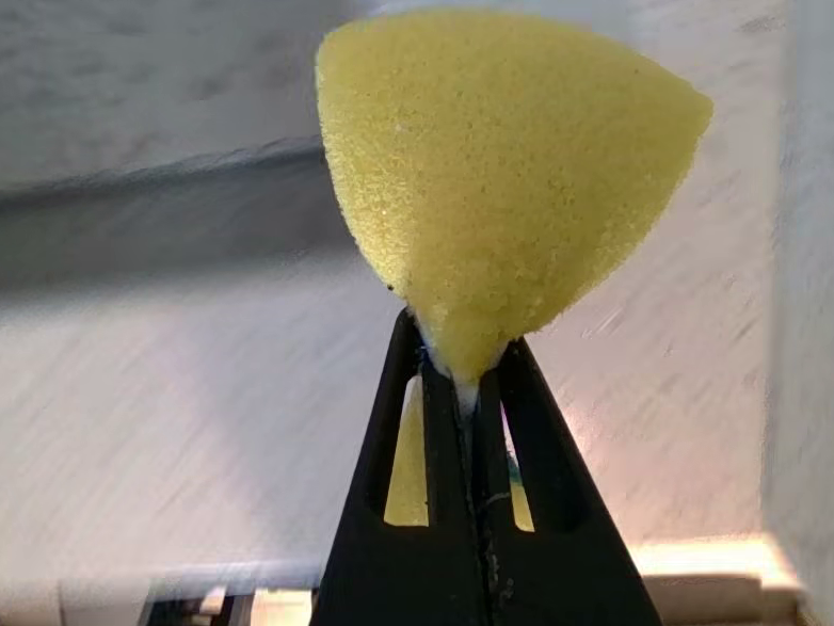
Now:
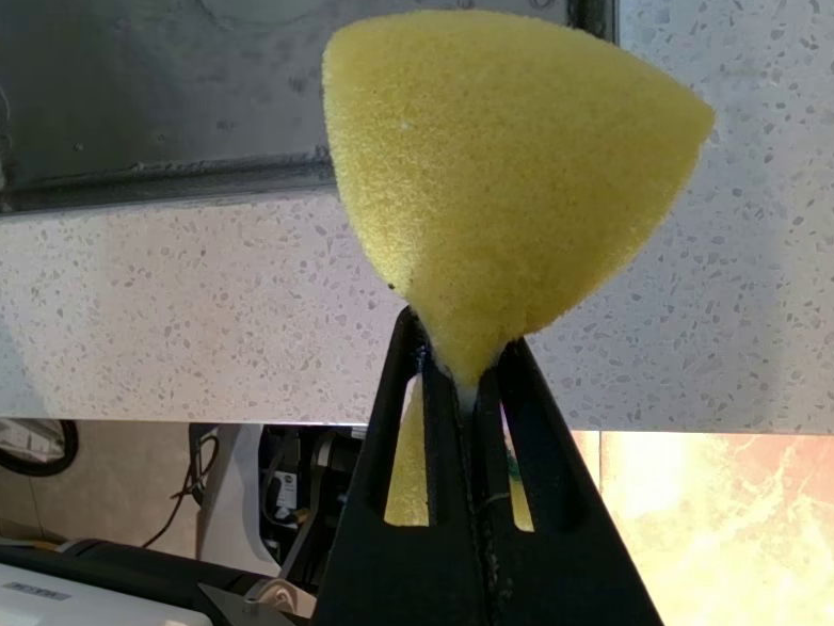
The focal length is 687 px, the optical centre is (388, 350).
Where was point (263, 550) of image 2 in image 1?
hidden
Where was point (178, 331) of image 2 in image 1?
out of view
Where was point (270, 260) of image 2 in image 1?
out of view
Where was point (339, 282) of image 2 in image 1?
[87, 397]
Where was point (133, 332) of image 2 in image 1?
out of view
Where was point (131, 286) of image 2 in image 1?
out of view
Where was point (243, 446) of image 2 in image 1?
hidden
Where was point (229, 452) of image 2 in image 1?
hidden
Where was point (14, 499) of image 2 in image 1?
out of view
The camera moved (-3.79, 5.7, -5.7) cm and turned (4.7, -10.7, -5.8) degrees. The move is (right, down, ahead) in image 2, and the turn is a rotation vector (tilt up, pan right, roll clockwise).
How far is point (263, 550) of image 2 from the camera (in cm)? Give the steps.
Match in image 1: hidden, so can't triangulate
Depth by eye ~ 115.7 cm
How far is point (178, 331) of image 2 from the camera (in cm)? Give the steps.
Match in image 1: out of view, so can't triangulate
Depth by eye ~ 32.9 cm
